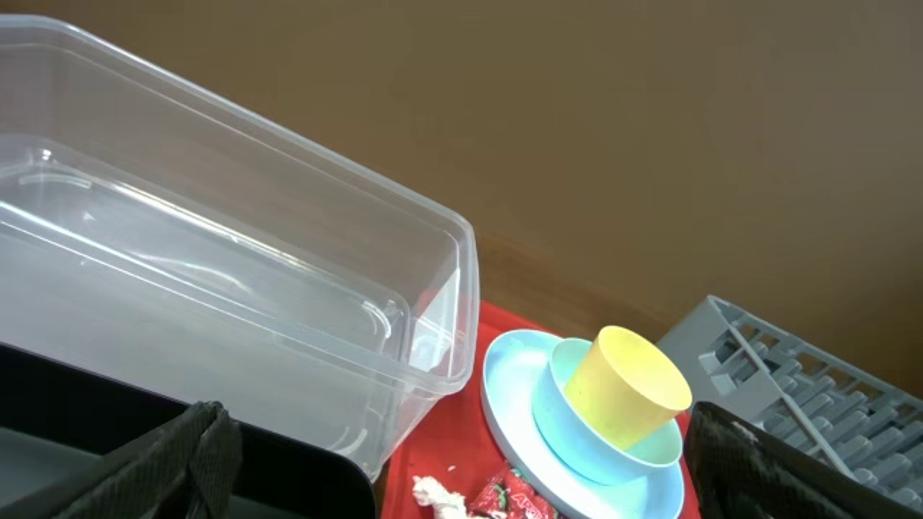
The remaining forward travel before the fingers are even with the tub at x=217, y=274 is 8.7 in.
For the fingers to line up with the tub at x=217, y=274, the hand should shift 6.9 in to the left.
